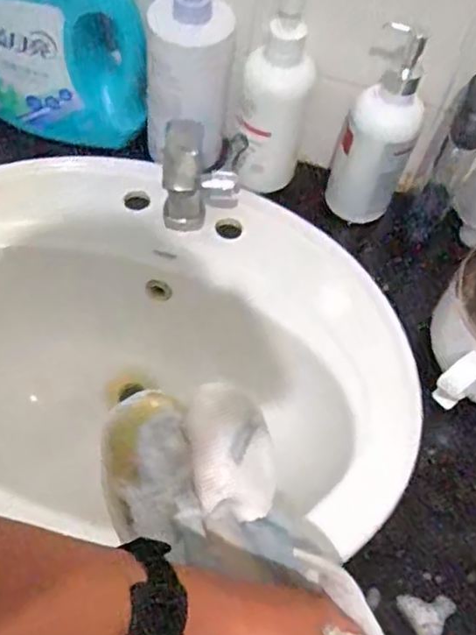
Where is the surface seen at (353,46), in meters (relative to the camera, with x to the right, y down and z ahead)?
(0.112, -0.261, 0.662)

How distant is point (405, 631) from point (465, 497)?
126 millimetres

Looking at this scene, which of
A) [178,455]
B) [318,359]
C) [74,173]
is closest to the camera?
[178,455]

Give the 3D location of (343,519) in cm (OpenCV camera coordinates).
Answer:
(8.8, 16.8, 53.8)

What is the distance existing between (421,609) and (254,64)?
0.496 metres

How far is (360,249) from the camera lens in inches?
28.40

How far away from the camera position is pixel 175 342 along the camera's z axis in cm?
66.4

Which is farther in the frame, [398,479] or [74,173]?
[74,173]

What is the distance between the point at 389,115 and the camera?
62.0cm

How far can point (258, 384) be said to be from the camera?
2.109 feet

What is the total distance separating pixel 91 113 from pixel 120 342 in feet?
0.826

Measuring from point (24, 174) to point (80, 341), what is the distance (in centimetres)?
18.8

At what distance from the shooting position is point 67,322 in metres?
0.659

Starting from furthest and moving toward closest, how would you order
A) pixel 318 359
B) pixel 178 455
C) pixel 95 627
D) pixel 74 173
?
pixel 74 173, pixel 318 359, pixel 178 455, pixel 95 627

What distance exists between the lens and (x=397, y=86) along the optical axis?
0.603 metres

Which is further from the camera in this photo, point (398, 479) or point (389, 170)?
point (389, 170)

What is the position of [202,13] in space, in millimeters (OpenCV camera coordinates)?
(-32, -266, 594)

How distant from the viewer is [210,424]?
18.01 inches

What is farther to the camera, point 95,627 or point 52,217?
point 52,217

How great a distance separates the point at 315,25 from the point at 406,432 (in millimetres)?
393

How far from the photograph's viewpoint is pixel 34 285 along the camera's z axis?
653 millimetres

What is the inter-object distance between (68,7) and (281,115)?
219mm

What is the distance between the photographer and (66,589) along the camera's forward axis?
1.018 ft
